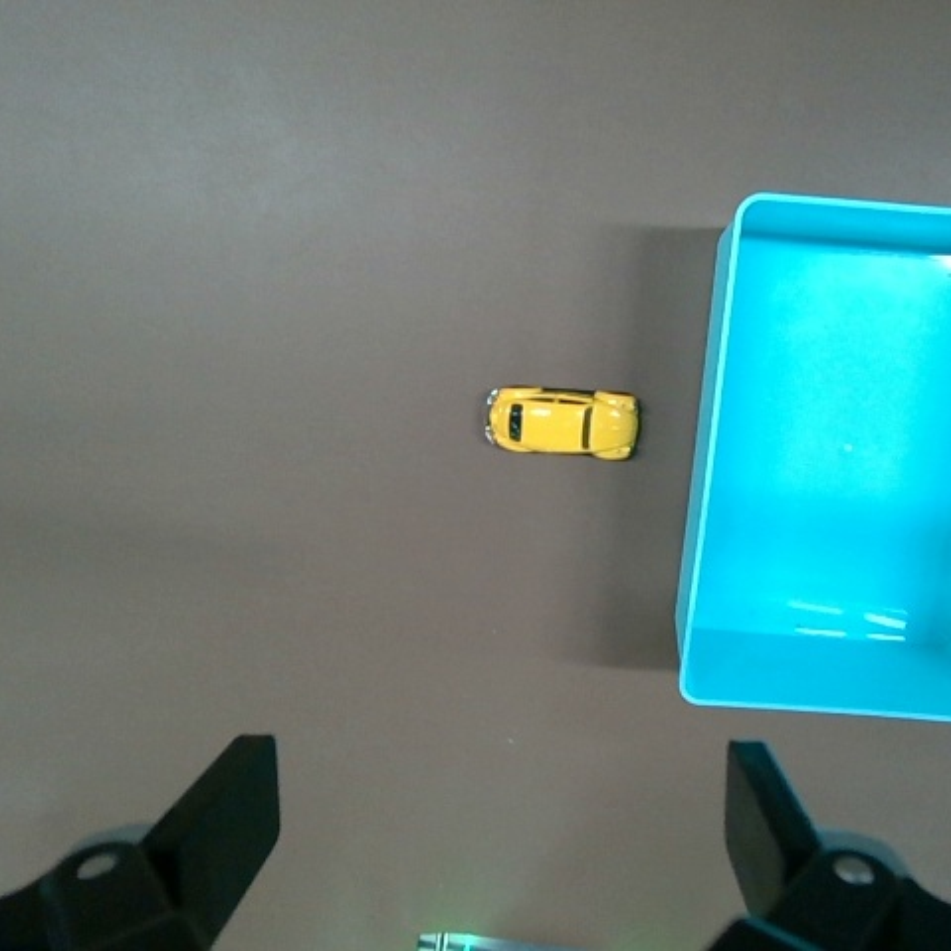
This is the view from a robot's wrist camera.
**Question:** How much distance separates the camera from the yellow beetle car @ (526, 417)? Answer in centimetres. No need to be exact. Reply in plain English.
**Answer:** About 53 cm from the camera.

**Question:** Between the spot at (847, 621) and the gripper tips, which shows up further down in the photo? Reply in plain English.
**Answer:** The gripper tips are further down in the photo.

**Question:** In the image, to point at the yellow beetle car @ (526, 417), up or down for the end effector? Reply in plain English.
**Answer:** Up, in its own frame.

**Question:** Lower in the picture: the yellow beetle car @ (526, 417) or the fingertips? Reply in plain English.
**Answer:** In the picture, the fingertips appear lower than the yellow beetle car @ (526, 417).

